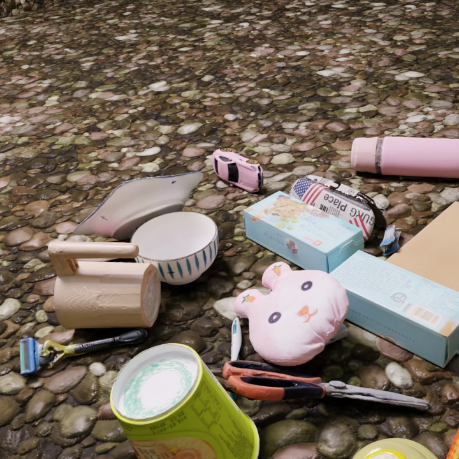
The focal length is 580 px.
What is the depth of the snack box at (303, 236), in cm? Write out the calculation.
Opposite edges: (245, 208), (349, 257)
Physical span ≈ 16.3 cm
Apparent span = √((349 − 245)² + (257 − 208)²) = 115 px
Depth = focal length × physical span ÷ apparent span = 580 × 16.3 ÷ 115 = 82.2 cm
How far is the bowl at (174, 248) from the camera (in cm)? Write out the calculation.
Opposite edges: (130, 241), (218, 241)
Physical span ≈ 11.9 cm
Apparent span = 218 − 130 = 88 px
Depth = focal length × physical span ÷ apparent span = 580 × 11.9 ÷ 88 = 78.4 cm
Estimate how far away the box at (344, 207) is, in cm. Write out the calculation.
Opposite edges: (300, 178), (384, 229)
Physical span ≈ 14.8 cm
Apparent span = √((384 − 300)² + (229 − 178)²) = 98 px
Depth = focal length × physical span ÷ apparent span = 580 × 14.8 ÷ 98 = 87.6 cm
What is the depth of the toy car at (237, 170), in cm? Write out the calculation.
Opposite edges: (212, 159), (263, 181)
Physical span ≈ 9.5 cm
Apparent span = √((263 − 212)² + (181 − 159)²) = 56 px
Depth = focal length × physical span ÷ apparent span = 580 × 9.5 ÷ 56 = 98.4 cm
